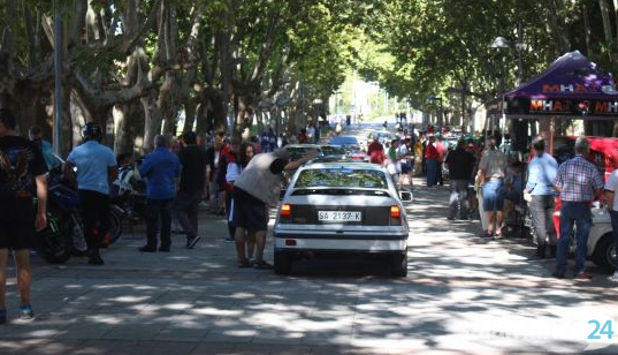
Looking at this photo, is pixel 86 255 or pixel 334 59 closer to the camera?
pixel 86 255

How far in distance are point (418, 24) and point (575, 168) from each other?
33.1 metres

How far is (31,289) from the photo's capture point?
11.4 m

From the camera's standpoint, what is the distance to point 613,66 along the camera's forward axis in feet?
66.6

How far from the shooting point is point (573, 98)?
742 inches

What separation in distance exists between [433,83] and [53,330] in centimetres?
5587

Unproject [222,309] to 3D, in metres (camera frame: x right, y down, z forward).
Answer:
(-0.80, 1.23, 10.36)

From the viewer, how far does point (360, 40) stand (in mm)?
48199

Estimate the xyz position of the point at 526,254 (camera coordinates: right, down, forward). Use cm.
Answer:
(320, 113, 1635)

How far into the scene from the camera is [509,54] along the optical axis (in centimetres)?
4738

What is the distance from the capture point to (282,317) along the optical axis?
999cm

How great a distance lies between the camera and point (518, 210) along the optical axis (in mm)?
18834

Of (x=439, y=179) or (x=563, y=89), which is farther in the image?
(x=439, y=179)

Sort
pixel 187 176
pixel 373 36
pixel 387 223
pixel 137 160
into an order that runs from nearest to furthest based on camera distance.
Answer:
pixel 387 223
pixel 187 176
pixel 137 160
pixel 373 36

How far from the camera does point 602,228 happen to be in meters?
13.9

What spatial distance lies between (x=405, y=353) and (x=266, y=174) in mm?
5402

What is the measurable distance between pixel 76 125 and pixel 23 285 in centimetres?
2335

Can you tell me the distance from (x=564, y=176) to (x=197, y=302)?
4.67 metres

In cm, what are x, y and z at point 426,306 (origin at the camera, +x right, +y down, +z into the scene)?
(114, 125, 1079)

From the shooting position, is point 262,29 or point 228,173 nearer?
point 228,173

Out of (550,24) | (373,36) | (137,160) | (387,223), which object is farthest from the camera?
(373,36)

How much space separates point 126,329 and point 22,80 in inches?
396

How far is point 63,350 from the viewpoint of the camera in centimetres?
838
